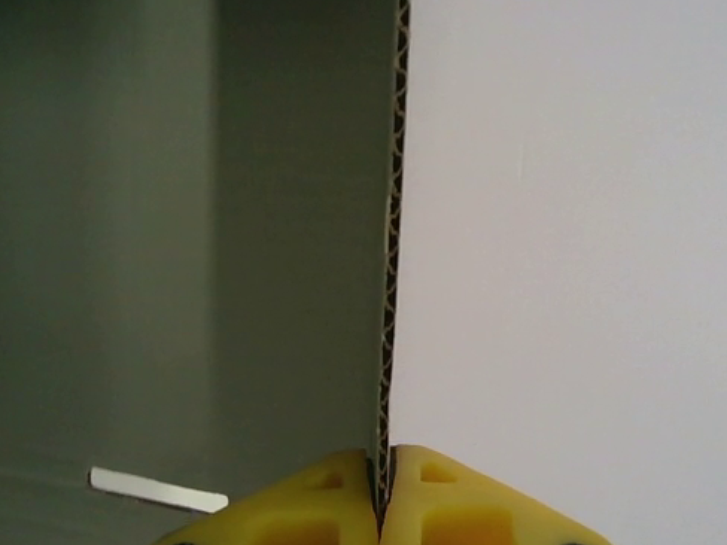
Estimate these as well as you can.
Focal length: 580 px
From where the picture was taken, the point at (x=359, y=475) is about 3.2 in away.
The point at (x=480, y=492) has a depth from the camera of 2.9 in.
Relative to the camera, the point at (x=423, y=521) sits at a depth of 2.8 in.
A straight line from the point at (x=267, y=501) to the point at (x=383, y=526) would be 0.6 in long.
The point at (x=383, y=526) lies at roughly 2.7 in from the camera.
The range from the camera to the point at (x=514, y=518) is 2.7 in.
